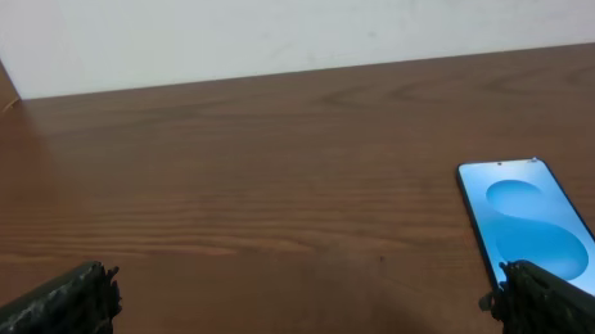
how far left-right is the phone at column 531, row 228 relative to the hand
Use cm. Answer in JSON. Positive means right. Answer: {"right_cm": 16.6}
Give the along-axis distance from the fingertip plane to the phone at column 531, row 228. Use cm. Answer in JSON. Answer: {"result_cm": 16.9}
